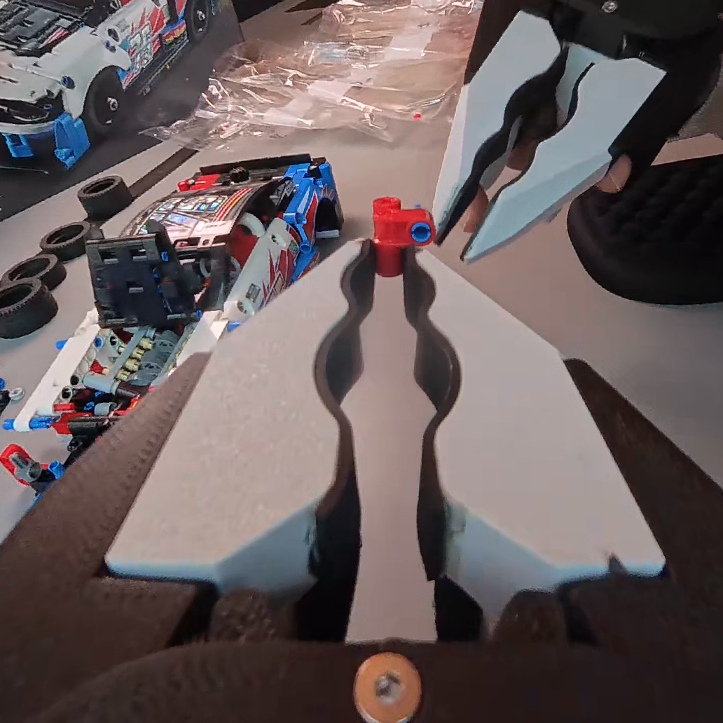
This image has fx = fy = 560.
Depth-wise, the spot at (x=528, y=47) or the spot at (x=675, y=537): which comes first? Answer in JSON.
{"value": "spot at (x=675, y=537)"}

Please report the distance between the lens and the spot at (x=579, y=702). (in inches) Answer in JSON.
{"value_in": 2.0}

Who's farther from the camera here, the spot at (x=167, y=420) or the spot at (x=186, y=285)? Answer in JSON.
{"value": "spot at (x=186, y=285)"}

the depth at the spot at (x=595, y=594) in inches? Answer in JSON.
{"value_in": 2.5}

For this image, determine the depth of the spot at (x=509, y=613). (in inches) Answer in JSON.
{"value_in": 2.4}

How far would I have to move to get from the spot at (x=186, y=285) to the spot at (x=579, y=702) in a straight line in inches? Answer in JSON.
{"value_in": 10.3}

